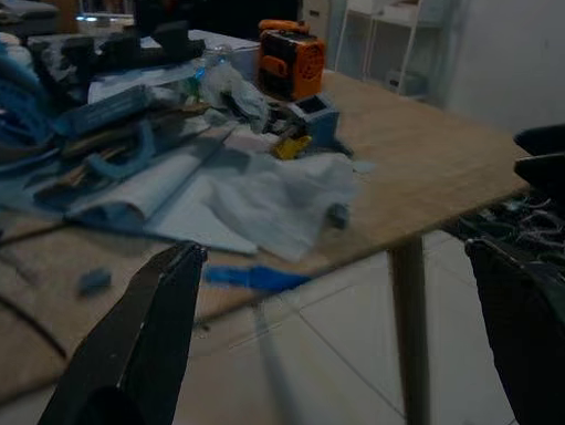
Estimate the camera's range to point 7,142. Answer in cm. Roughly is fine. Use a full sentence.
From where the picture was taken, point 7,142 is about 36 centimetres away.

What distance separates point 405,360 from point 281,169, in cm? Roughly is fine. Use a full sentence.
The Euclidean distance from point 405,360 to point 281,169 measures 41 centimetres.

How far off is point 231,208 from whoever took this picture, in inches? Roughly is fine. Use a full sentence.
Point 231,208 lies at roughly 12 inches from the camera.

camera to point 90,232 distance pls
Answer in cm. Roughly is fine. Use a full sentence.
From where the picture was taken, point 90,232 is about 30 centimetres away.

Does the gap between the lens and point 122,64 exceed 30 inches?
no

